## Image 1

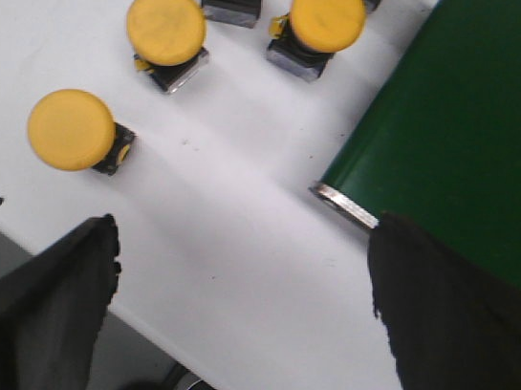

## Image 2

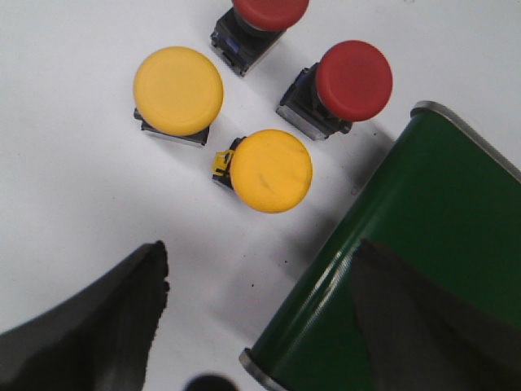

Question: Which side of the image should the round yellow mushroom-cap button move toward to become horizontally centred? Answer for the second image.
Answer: Right.

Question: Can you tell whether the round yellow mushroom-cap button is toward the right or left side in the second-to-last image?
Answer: Left.

